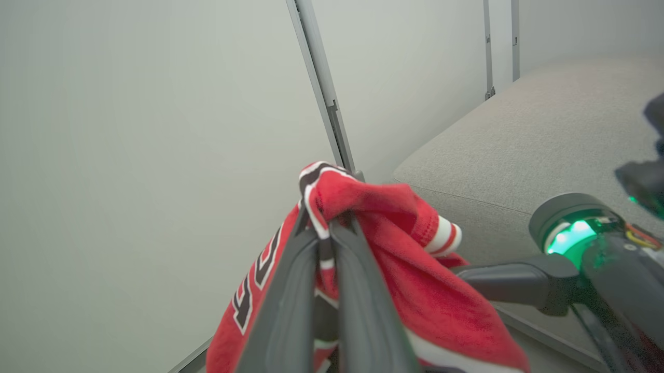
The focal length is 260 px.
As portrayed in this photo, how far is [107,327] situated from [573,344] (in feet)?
2.85

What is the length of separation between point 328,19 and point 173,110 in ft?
1.60

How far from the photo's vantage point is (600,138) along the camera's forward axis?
0.42m

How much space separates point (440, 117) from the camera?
1.18m

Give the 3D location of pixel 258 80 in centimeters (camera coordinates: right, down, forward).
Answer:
(-18.4, -24.4, 62.6)

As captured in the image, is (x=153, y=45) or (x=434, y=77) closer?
(x=153, y=45)

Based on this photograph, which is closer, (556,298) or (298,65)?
(556,298)

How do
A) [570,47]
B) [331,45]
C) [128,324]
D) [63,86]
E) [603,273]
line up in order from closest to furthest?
[603,273] < [63,86] < [128,324] < [331,45] < [570,47]

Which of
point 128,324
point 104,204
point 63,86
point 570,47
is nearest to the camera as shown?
point 63,86

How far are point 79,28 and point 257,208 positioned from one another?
0.50 m

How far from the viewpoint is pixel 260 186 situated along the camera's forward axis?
2.224 ft

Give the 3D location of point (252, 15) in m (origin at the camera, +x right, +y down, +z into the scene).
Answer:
(-0.190, -0.386, 0.591)

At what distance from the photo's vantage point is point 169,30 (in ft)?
1.63

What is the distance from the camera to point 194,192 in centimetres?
58.0

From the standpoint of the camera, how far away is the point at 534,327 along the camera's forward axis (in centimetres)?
42.1

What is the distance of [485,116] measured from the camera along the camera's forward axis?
2.214 ft

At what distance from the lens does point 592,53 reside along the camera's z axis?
99.8 centimetres

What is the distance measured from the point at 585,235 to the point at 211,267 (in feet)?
2.29

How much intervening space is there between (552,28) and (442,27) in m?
0.51

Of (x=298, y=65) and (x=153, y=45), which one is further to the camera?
(x=298, y=65)

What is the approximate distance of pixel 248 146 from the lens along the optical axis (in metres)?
0.64

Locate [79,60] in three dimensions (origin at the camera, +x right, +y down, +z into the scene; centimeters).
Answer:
(-44.7, -20.8, 42.1)

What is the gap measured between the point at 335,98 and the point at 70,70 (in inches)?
23.52
